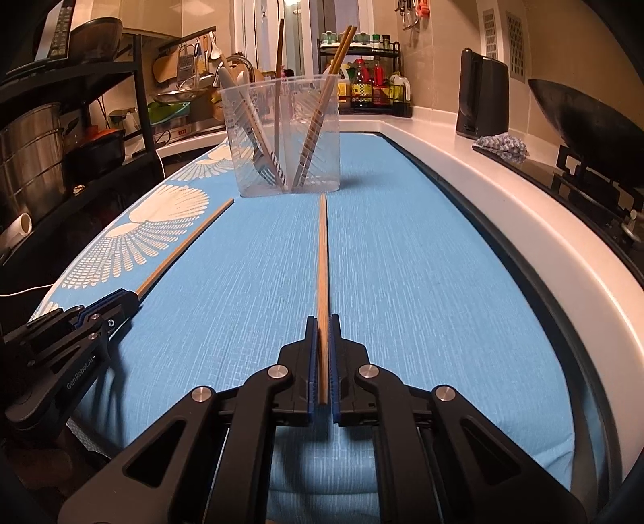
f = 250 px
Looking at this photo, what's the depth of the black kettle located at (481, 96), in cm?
It's about 39.6 centimetres away.
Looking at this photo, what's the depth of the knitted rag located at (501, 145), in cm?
It's about 39.8 centimetres away.
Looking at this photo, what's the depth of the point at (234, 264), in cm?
It's about 19.7 centimetres away.
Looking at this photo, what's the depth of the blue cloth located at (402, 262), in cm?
It's about 19.2 centimetres away.
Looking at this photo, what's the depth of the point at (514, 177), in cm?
It's about 23.0 centimetres away.
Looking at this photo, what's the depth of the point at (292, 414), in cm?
It's about 6.5 centimetres away.
